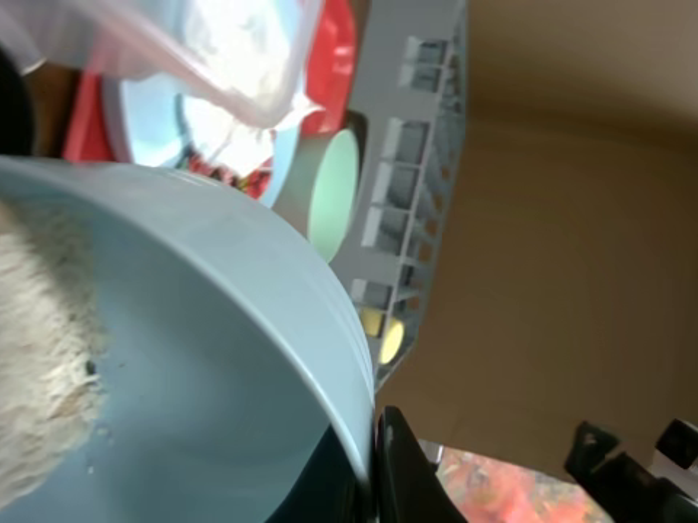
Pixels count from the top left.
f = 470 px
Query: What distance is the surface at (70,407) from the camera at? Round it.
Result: about 4 inches
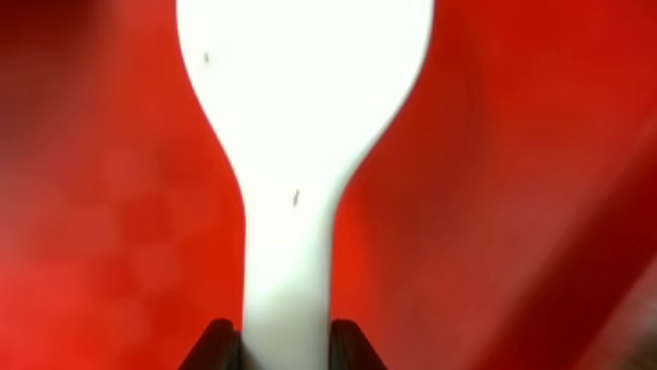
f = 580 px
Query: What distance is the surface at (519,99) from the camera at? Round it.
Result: about 5 inches
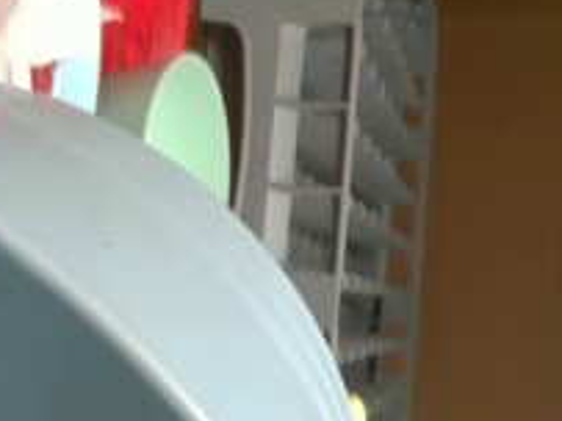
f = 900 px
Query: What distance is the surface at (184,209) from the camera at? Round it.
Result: about 4 inches
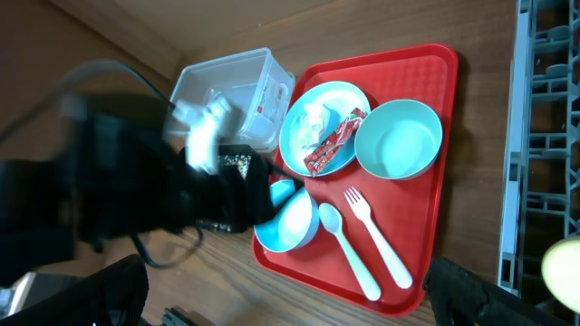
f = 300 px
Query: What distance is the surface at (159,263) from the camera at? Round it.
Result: about 28 inches
